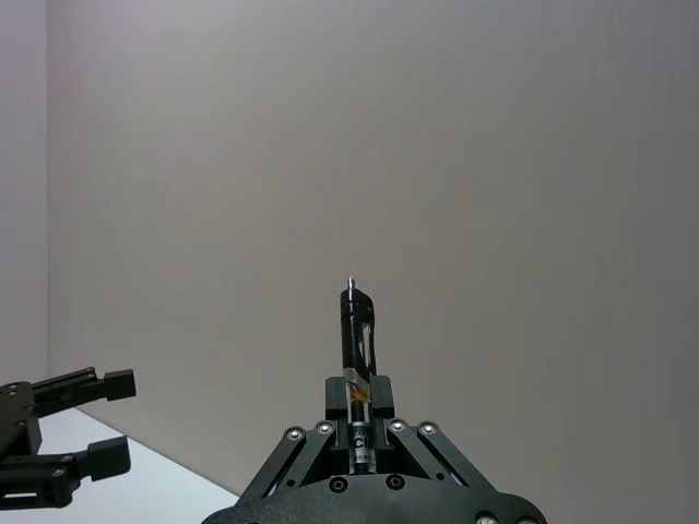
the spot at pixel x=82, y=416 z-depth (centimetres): 65
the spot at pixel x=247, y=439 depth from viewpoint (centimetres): 47
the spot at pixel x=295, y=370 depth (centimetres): 42
